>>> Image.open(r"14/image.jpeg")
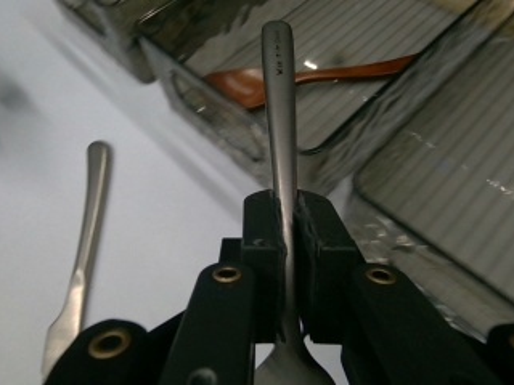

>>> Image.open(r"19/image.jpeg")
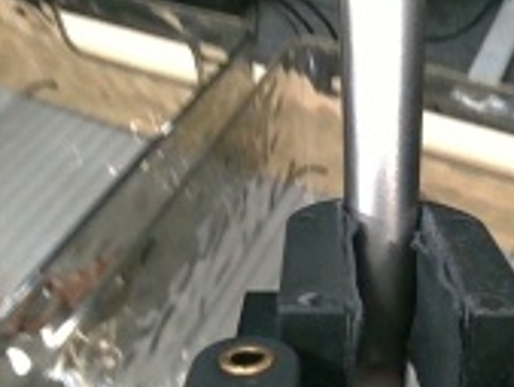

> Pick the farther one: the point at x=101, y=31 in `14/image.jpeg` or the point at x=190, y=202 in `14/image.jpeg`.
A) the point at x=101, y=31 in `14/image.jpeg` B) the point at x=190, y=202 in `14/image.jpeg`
A) the point at x=101, y=31 in `14/image.jpeg`
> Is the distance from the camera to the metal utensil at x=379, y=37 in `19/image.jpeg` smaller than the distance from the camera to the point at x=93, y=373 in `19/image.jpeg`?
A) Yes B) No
A) Yes
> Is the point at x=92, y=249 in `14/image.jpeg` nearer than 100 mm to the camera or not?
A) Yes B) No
B) No
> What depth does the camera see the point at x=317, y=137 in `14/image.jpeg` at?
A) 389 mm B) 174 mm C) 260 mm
C) 260 mm
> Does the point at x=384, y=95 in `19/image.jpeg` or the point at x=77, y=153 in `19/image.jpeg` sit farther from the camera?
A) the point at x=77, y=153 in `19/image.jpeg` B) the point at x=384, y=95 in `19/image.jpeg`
A) the point at x=77, y=153 in `19/image.jpeg`
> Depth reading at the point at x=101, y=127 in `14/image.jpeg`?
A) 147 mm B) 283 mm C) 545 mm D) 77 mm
B) 283 mm
